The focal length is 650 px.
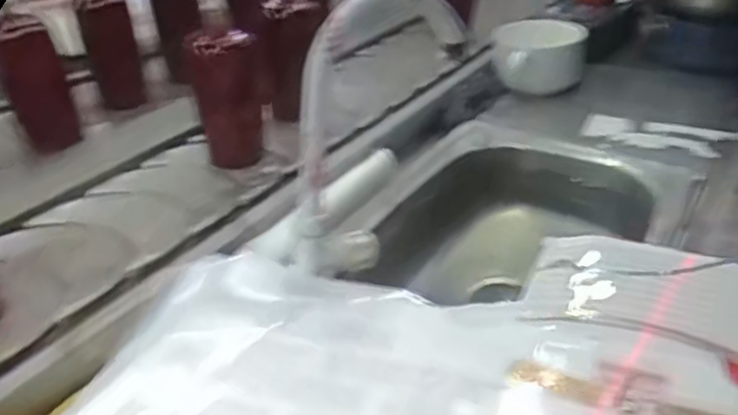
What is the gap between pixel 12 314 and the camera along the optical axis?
644 mm

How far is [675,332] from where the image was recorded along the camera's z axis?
0.561 metres

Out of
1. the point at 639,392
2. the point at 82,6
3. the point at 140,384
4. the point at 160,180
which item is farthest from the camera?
the point at 82,6

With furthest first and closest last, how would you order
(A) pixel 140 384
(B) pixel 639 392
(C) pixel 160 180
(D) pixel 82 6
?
(D) pixel 82 6 → (C) pixel 160 180 → (A) pixel 140 384 → (B) pixel 639 392

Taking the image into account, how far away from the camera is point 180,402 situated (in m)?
0.540

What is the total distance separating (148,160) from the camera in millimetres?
864

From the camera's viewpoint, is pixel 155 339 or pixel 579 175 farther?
pixel 579 175

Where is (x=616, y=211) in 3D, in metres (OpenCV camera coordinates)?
(0.348, 0.006, 0.878)

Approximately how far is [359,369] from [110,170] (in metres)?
0.446

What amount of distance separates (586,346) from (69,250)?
0.537 meters

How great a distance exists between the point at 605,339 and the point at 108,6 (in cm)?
79.9

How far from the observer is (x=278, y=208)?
694mm

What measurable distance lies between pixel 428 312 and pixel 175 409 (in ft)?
0.758

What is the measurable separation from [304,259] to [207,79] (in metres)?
0.284

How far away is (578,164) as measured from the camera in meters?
0.879

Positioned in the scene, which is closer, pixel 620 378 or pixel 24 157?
pixel 620 378

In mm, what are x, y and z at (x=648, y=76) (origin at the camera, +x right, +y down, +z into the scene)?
(506, -237, 1128)

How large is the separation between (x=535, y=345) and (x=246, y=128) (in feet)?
1.505

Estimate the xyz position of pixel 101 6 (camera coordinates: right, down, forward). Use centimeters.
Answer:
(-37.3, -28.2, 94.4)

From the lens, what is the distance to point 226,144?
830 millimetres

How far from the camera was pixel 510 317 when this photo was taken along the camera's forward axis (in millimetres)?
597

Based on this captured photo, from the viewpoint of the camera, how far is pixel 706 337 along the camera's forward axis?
551mm

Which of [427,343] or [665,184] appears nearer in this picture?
[427,343]
